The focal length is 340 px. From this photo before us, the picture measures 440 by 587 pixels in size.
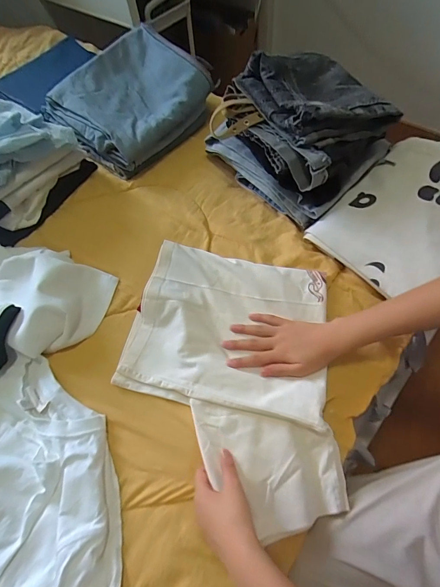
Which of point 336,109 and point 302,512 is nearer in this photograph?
point 302,512

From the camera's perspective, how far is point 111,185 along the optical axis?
70.0 centimetres

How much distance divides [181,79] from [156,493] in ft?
2.406

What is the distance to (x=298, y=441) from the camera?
0.448 m

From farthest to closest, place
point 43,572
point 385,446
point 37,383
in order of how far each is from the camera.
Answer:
point 385,446, point 37,383, point 43,572

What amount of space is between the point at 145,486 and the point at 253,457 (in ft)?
0.467

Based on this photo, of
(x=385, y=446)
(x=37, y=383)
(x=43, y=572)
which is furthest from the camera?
(x=385, y=446)

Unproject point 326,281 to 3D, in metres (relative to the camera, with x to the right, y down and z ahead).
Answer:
(0.169, -0.019, 0.543)

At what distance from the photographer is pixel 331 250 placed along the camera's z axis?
559 millimetres

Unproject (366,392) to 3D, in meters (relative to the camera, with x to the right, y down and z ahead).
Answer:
(0.209, 0.142, 0.490)

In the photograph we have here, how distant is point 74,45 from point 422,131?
46.38 inches

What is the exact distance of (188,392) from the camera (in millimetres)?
478

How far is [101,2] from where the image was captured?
0.945m

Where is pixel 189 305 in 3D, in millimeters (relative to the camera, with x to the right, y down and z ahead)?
(-47, 19, 532)

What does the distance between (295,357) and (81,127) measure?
599mm

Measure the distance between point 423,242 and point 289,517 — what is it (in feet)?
1.358

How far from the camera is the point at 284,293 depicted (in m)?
0.534

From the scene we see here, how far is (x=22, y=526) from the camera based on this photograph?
404 mm

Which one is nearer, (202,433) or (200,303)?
(202,433)

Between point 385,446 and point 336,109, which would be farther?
point 385,446

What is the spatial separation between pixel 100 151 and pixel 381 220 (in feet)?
1.757

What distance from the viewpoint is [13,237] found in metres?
0.643

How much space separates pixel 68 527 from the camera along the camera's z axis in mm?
399
